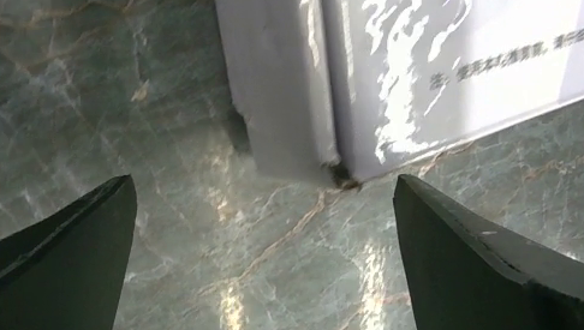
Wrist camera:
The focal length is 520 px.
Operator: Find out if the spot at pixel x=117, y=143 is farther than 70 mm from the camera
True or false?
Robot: True
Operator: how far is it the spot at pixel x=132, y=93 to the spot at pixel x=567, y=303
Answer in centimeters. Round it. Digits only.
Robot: 13
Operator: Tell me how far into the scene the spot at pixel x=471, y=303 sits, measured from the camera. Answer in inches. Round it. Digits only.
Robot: 4
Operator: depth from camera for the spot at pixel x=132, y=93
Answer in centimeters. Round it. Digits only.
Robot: 15
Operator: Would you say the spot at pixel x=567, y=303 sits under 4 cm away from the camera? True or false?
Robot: False
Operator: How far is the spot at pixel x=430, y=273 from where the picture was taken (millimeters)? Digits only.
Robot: 120
